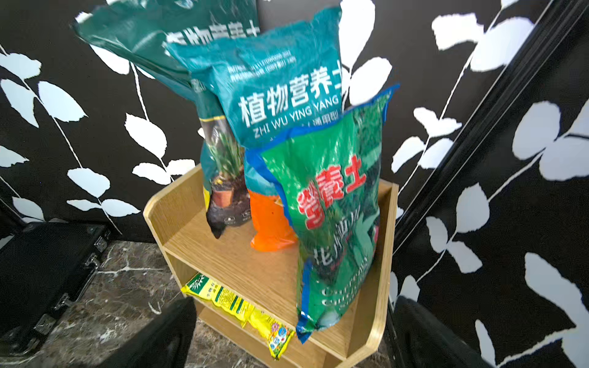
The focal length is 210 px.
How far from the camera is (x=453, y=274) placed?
46.4 cm

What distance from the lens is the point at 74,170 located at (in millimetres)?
526

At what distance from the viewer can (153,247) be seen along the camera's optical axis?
65.1cm

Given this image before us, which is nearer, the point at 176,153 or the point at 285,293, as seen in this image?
the point at 285,293

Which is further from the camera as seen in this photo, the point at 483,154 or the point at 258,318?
the point at 483,154

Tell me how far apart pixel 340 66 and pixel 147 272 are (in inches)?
27.33

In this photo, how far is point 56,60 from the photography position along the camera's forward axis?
0.37 meters

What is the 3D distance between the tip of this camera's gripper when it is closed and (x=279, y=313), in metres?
0.21

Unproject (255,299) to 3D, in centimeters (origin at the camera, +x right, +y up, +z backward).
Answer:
(-5.0, -14.2, -28.4)

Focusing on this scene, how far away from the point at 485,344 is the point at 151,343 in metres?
0.57

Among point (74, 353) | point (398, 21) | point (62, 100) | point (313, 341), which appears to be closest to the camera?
point (313, 341)

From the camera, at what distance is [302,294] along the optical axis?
0.24 m

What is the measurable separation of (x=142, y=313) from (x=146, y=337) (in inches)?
24.32

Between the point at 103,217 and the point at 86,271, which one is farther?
the point at 103,217

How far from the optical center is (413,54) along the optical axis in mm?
359

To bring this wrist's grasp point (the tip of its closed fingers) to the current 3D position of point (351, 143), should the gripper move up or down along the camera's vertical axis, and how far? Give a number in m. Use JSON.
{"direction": "up", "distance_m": 0.090}

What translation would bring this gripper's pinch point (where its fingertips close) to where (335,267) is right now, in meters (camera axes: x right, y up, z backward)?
(0.040, -0.016, -0.095)

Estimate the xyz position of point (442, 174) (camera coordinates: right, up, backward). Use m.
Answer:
(0.365, 0.034, -0.499)

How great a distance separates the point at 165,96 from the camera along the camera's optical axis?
0.41 metres

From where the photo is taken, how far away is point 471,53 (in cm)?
35.9

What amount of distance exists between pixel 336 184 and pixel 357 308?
193 mm

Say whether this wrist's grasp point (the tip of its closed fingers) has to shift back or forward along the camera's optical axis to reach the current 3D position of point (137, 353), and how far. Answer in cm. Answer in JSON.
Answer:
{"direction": "back", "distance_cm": 3.2}

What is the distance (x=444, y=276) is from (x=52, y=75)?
2.977 feet

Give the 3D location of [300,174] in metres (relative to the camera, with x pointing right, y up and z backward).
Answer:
(0.007, 0.010, -0.154)

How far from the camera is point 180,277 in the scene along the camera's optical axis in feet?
1.28

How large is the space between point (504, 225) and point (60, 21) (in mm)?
828

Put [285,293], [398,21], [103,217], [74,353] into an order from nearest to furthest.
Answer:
[285,293], [398,21], [74,353], [103,217]
